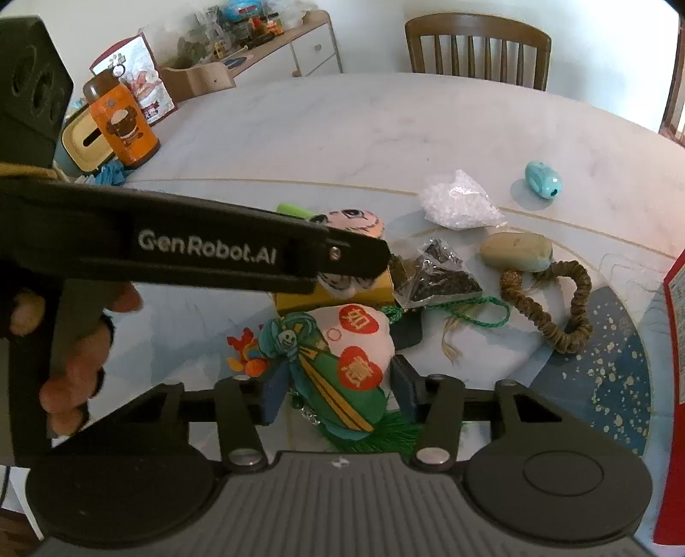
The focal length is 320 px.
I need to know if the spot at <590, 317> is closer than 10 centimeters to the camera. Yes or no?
No.
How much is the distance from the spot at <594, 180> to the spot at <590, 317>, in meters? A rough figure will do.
About 0.17 meters.
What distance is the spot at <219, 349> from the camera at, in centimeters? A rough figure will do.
About 22 centimeters.
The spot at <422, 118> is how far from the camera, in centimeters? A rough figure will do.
About 34 centimeters.
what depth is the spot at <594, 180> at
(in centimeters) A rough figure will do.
About 23 centimeters.
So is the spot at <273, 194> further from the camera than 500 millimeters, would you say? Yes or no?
No.
